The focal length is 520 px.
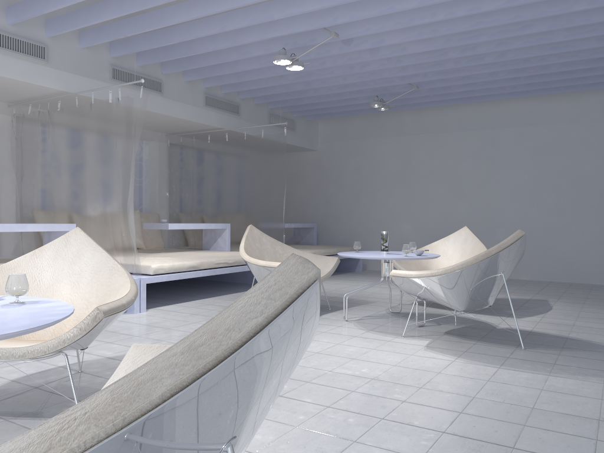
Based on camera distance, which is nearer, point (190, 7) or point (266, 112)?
point (190, 7)

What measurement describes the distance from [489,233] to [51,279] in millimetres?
6358

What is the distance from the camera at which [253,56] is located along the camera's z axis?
5308 millimetres

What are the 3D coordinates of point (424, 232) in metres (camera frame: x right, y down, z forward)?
(1.88, 0.10, 8.05)

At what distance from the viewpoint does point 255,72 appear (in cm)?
613

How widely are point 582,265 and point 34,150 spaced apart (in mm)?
6749

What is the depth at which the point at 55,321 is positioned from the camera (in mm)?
1377

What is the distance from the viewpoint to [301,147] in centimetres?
860

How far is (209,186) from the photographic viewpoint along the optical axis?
6.95 m

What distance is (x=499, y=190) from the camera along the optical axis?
7.47 metres

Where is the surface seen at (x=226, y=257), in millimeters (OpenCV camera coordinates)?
(-803, 328, 5542)

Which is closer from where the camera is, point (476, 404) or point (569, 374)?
point (476, 404)

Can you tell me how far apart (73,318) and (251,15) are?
303cm

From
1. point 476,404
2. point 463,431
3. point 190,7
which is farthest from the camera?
point 190,7

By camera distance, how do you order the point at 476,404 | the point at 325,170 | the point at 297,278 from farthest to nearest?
the point at 325,170 → the point at 476,404 → the point at 297,278

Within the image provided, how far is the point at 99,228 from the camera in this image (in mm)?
4708

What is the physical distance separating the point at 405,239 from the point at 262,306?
25.4 ft

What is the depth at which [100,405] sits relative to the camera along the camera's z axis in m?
0.57

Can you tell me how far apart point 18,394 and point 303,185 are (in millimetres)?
7093

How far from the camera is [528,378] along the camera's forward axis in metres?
2.68

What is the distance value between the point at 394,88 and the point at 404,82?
443 mm

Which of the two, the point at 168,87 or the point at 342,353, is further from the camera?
the point at 168,87

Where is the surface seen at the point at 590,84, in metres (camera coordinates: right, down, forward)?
(3.57, -1.76, 6.47)
